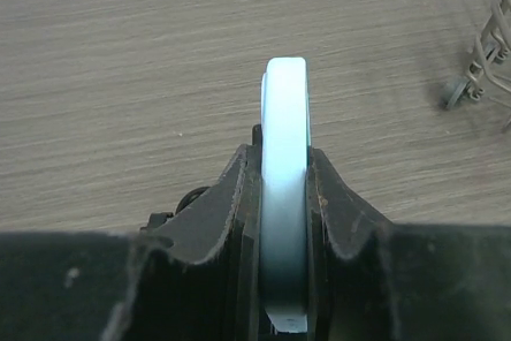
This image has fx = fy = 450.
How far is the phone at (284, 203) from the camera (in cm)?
12.4
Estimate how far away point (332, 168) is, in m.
0.120
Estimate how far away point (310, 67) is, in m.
0.442
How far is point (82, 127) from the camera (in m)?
0.408
